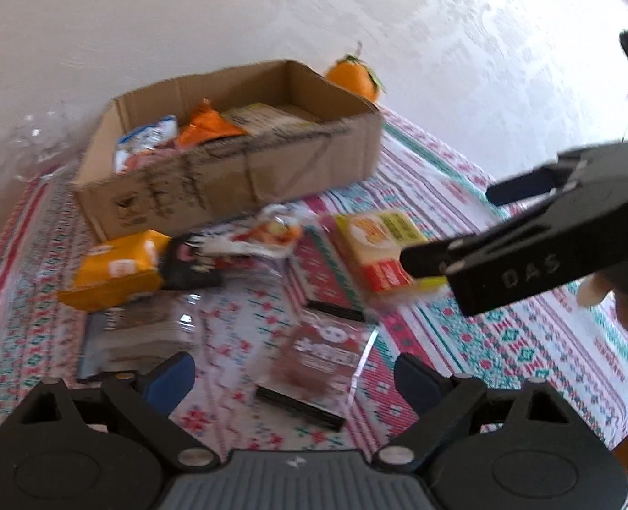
Question: Camera-to-point at 583,343 range? Roughly is fine.
Answer: 0.18 meters

Question: How big is the depth gap between the point at 288,84 and the point at 359,375? Roughly is fine.
Answer: 0.27 meters

Question: Along the viewing direction, how far away is the point at 242,422? Roughly is fine.
Answer: 0.15 meters

Question: Depth difference? the point at 312,250 vs. the point at 294,366. Roughly is fine.
Answer: 0.07 meters

Question: From the point at 312,250, how far is the point at 359,375? Roughly is fine.
Answer: 0.10 meters

Question: The point at 242,422 and the point at 288,84: distance? Roughly is fine.
Answer: 0.44 meters

Question: what is distance of the point at 573,226 to the camera
Roughly is fine.
Answer: 0.09 meters

